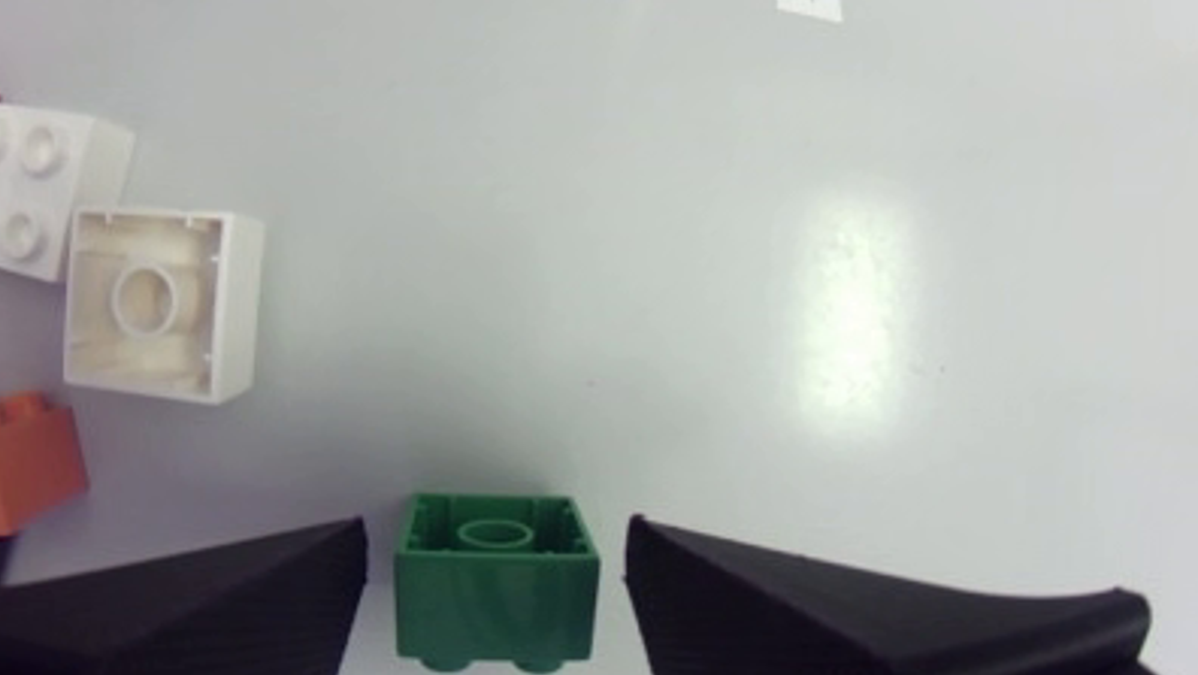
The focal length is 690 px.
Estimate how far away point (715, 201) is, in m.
0.128
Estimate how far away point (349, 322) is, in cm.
12.8
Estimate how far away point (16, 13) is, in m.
0.117
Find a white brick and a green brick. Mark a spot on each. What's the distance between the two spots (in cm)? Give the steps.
White brick: at (158, 301), depth ≈ 10.8 cm
Green brick: at (494, 582), depth ≈ 11.1 cm
Difference in the image plane ≈ 7.5 cm
Depth difference = 11.1 − 10.8 = 0.3 cm
Straight-line distance = √(difference in the image plane² + depth difference²) = √(7.5² + 0.3²) = 7.5 cm
